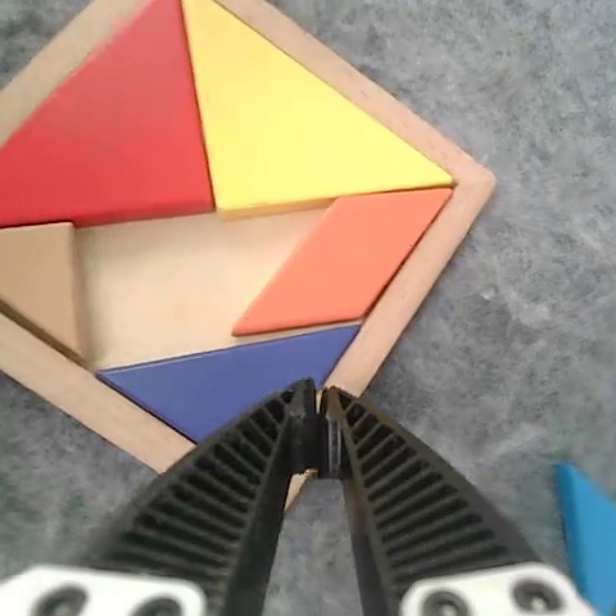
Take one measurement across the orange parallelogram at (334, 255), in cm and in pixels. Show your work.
Actual span ≈ 2.6 cm
Endpoints: (308, 235), (380, 292)
Span in the image = √((380 − 308)² + (292 − 235)²) = 92 px
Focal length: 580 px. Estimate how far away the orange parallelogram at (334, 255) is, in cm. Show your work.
Depth = focal length × actual span ÷ span in the image = 580 × 2.6 ÷ 92 = 16.4 cm
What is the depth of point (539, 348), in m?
0.180
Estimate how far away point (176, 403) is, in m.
0.146
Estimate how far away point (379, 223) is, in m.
0.165
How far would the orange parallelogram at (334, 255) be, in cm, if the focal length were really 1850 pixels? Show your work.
Depth = focal length × actual span ÷ span in the image = 1850 × 2.6 ÷ 92 = 52.3 cm
